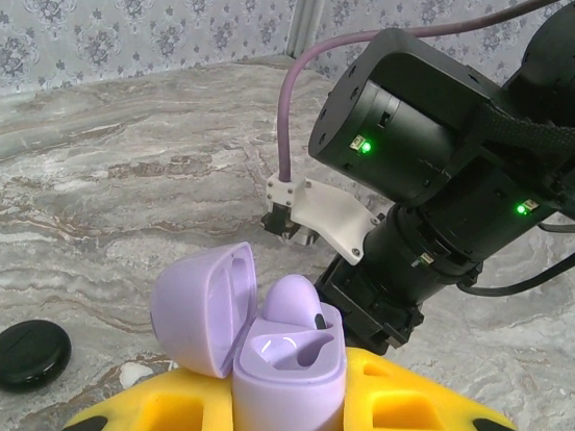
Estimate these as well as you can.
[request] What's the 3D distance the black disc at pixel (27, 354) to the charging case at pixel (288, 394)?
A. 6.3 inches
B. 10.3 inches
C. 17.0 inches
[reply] B
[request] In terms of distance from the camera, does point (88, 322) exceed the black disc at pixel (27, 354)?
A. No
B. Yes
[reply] B
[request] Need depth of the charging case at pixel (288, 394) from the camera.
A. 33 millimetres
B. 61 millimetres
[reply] B
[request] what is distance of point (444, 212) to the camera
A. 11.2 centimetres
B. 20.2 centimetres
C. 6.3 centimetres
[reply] B
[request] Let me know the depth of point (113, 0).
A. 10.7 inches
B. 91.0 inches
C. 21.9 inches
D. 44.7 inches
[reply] C
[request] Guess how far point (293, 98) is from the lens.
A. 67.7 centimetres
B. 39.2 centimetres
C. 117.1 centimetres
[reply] A
